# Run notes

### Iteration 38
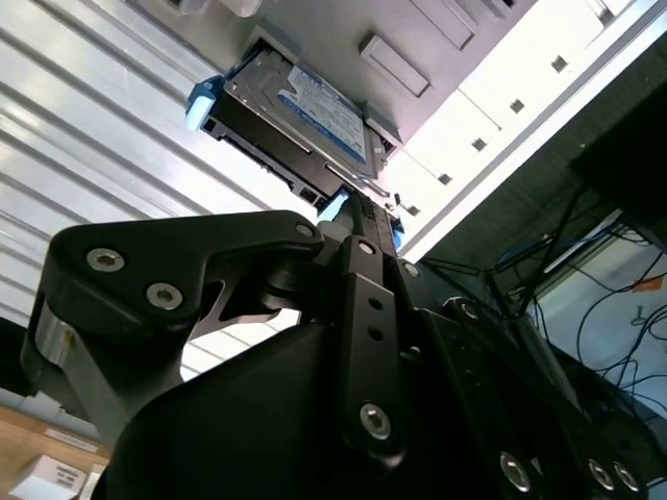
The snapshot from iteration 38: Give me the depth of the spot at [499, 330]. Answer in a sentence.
The spot at [499, 330] sits about 12.3cm away.
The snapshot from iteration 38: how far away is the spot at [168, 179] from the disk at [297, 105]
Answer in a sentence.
I get 19.4cm.

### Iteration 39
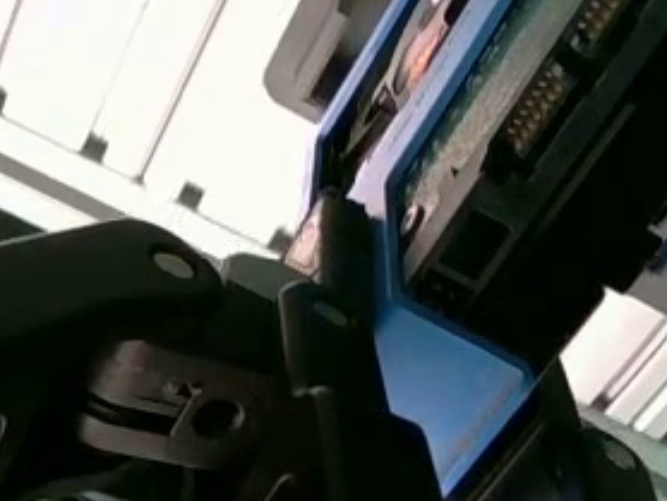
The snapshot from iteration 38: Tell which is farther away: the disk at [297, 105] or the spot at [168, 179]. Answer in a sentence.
The more distant is the spot at [168, 179].
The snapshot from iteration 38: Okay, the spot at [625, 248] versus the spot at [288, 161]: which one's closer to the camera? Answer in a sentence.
It's the spot at [288, 161].
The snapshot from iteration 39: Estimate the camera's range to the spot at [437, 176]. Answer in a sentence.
It's roughly 15.0cm from the lens.
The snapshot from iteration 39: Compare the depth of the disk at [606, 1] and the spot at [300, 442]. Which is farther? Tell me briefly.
The disk at [606, 1], I'd say.
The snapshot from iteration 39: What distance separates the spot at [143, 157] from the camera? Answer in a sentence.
The camera is 37.2cm from the spot at [143, 157].
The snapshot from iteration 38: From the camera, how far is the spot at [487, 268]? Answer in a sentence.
The depth is 138.9cm.
